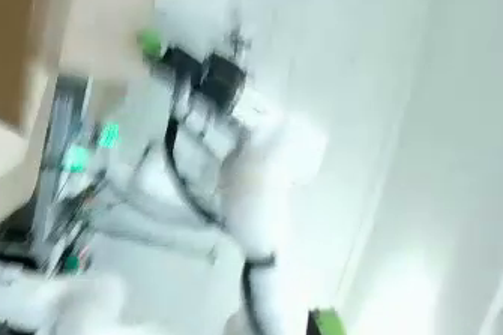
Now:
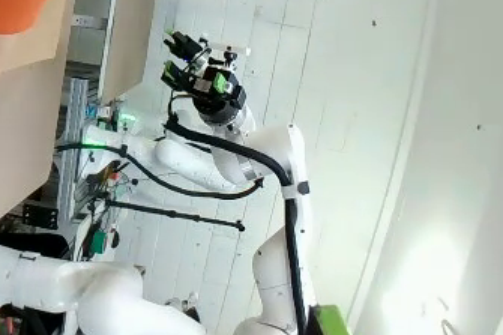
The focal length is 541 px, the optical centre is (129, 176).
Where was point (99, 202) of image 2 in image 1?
[74, 225]
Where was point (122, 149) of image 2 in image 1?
[100, 172]
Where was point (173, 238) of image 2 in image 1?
[144, 265]
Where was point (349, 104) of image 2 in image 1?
[325, 140]
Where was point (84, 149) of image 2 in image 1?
[64, 171]
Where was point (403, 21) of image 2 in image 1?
[382, 61]
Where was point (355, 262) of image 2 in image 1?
[324, 296]
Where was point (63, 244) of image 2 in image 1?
[36, 266]
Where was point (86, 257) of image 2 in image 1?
[59, 279]
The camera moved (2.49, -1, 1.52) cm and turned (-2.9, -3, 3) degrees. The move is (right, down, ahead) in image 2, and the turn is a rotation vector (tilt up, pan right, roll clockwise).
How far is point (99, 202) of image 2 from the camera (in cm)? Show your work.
Match in image 1: (74, 225)
Lens distortion: small
Without the rotation = (74, 225) rotated by (2.9, 3, -3) degrees = (105, 199)
Disparity in x = 105 − 99 = 6 px, too small to triangulate
Depth ≈ 253.9 cm
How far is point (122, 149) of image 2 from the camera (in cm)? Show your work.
Match in image 1: (100, 172)
Lens distortion: small
Without the rotation = (100, 172) rotated by (2.9, 3, -3) degrees = (127, 145)
Disparity in x = 127 − 122 = 5 px, too small to triangulate
Depth ≈ 216.6 cm
